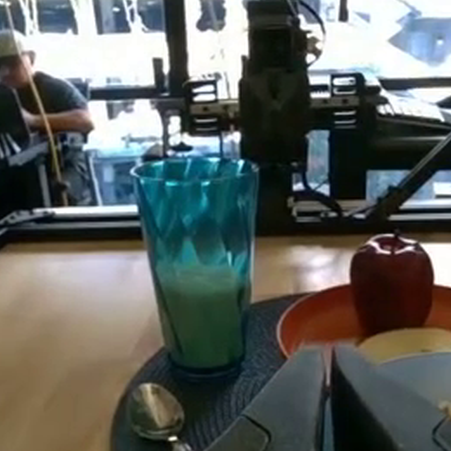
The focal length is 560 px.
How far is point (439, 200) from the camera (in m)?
0.842
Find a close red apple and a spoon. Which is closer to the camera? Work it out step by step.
Close red apple: at (391, 262), depth ≈ 43.7 cm
Spoon: at (155, 411), depth ≈ 37.2 cm
Comparison: 37.2 < 43.7
Closer: spoon
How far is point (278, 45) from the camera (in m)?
0.566
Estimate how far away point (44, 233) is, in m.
0.775
